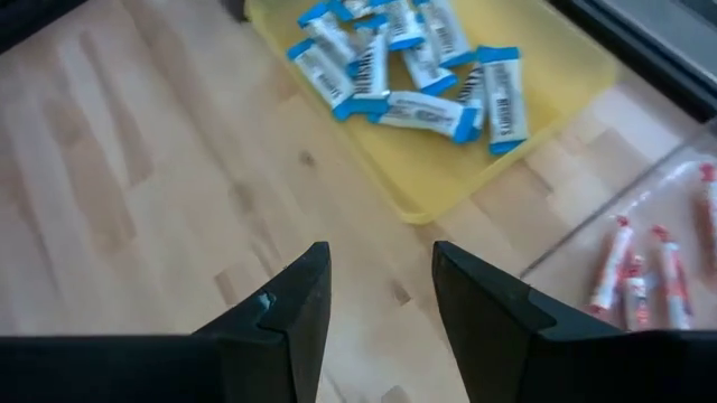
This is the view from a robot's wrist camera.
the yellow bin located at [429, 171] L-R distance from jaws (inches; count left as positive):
-2.0
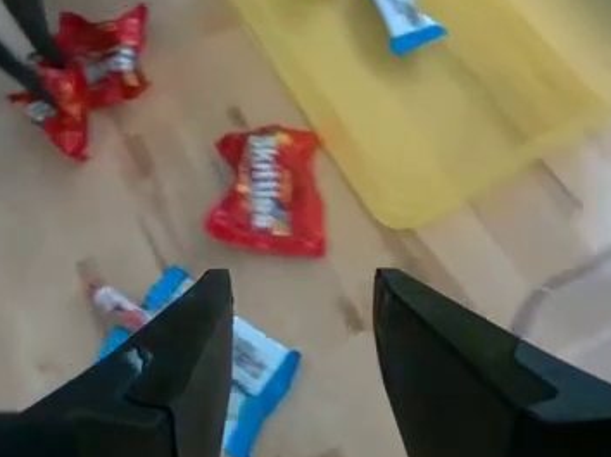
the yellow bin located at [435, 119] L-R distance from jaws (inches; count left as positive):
-3.8
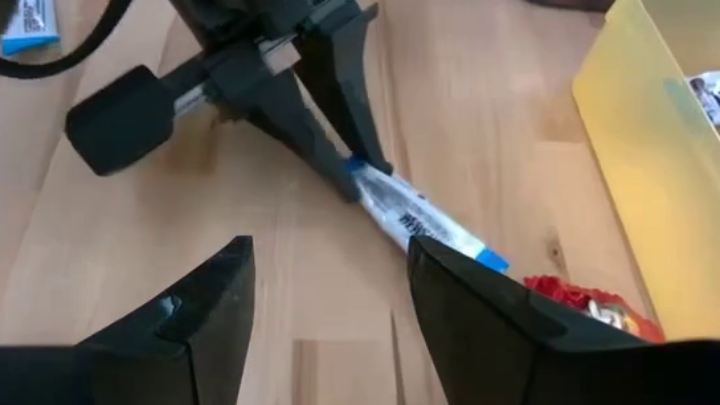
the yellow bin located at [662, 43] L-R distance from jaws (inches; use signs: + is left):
-5.8
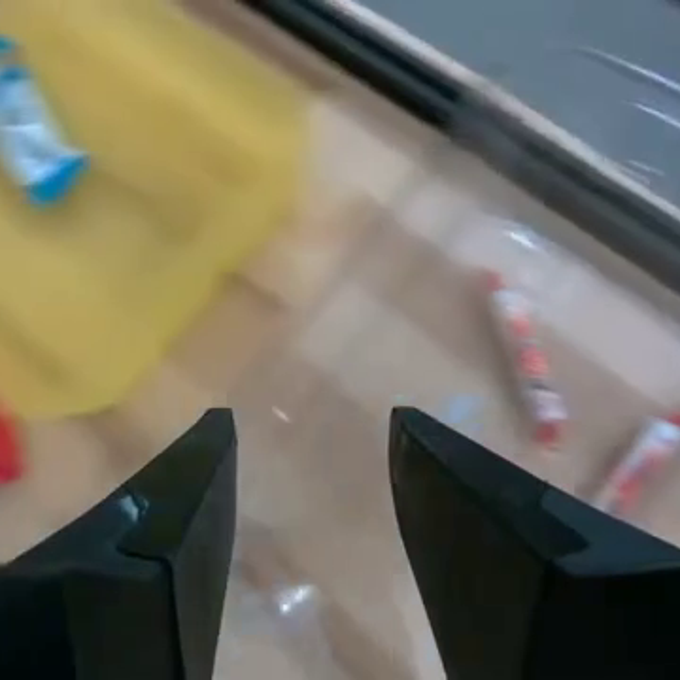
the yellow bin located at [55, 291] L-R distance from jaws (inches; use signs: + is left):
4.9
